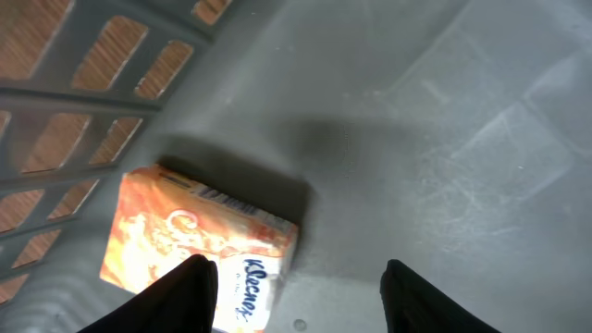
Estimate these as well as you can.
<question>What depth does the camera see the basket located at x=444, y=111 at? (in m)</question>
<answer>0.12</answer>
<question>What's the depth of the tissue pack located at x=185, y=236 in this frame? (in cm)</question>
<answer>12</answer>
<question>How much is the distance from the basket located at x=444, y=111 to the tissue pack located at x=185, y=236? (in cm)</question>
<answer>11</answer>
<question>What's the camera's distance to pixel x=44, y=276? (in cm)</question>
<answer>17</answer>
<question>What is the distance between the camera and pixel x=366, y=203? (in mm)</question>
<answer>132</answer>
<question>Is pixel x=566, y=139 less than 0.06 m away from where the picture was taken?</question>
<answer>No.</answer>
